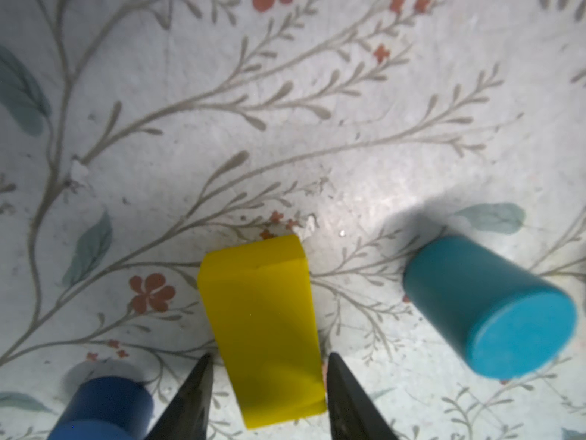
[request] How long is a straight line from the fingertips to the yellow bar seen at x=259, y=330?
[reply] 1.2 inches.
